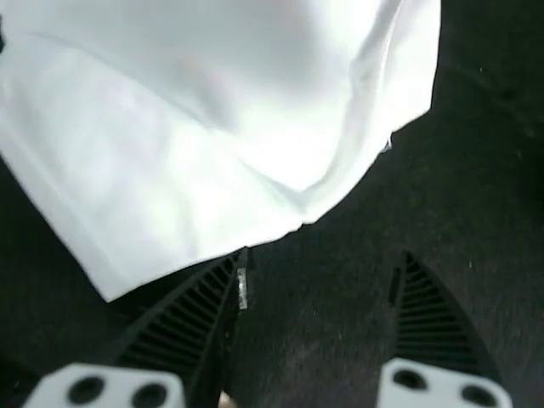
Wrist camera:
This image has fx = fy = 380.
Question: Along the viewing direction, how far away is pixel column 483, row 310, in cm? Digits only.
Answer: 20

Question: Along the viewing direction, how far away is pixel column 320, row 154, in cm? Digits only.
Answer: 18

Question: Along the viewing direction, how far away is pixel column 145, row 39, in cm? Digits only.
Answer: 16

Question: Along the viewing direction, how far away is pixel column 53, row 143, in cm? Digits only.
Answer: 18

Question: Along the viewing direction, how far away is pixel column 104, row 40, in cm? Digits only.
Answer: 17

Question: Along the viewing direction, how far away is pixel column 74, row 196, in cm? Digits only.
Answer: 18

